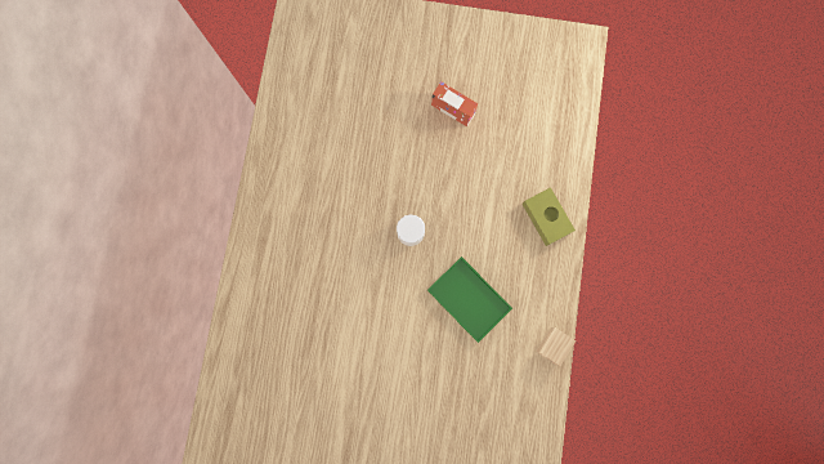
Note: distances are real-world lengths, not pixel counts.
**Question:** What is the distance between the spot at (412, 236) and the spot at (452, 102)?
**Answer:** approx. 21.2 cm

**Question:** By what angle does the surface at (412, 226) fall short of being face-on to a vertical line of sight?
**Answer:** approx. 0 degrees

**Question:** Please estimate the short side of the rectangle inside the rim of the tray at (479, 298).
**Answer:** approx. 6.8 cm

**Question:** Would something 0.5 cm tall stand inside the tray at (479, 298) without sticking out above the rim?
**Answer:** yes

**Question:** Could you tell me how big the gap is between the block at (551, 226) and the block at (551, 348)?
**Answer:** approx. 12.2 cm

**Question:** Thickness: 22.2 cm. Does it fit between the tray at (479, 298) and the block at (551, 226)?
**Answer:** no

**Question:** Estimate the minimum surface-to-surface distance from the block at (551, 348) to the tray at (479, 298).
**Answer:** approx. 6.4 cm

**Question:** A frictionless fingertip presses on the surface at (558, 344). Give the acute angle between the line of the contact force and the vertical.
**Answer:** approx. 0 degrees

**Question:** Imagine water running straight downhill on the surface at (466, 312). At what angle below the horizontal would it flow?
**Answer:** approx. 0 degrees

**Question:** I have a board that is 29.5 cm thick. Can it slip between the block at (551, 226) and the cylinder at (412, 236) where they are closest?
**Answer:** no

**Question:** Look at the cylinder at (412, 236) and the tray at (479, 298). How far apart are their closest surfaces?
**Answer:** approx. 5.9 cm

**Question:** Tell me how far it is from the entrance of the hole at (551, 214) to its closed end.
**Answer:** approx. 1.3 cm

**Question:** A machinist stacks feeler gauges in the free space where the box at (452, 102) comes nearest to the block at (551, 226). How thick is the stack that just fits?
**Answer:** approx. 15.0 cm

